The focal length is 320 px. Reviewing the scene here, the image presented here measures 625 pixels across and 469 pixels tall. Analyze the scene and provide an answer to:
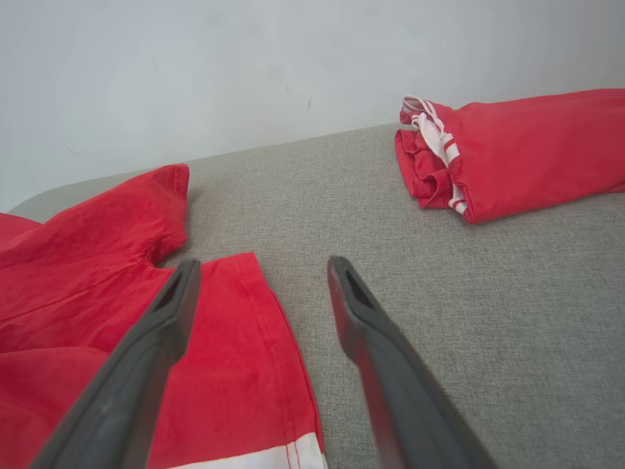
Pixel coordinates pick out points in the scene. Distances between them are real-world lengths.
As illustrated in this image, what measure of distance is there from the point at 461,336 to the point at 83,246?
29.1 cm

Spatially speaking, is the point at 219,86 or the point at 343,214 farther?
the point at 219,86

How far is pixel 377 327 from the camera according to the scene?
0.265 ft

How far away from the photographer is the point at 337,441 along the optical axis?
16.0cm

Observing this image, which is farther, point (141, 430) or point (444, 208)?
point (444, 208)

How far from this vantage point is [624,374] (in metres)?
0.158

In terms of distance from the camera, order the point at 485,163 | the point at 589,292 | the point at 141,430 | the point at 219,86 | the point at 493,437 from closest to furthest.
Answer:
the point at 141,430, the point at 493,437, the point at 589,292, the point at 485,163, the point at 219,86

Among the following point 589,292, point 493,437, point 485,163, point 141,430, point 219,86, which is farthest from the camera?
point 219,86

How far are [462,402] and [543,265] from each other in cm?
10.1

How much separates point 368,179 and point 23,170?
881 millimetres

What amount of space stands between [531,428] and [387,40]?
49.5cm

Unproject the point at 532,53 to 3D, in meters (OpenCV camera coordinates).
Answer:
(0.306, -0.253, 0.470)

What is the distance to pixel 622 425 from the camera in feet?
0.474

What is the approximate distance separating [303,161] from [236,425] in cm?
27.3

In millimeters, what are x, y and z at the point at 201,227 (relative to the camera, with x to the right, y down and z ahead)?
(-107, -6, 301)

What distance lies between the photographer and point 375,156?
34.0 cm

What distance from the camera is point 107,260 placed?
9.89 inches

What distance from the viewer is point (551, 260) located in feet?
0.682

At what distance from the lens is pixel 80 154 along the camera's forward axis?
66.3cm

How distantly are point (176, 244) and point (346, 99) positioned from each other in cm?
39.5

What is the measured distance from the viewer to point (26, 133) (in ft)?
2.114

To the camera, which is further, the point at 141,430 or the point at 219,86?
the point at 219,86

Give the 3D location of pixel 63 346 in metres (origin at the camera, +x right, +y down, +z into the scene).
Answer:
(-0.177, 0.080, 0.207)
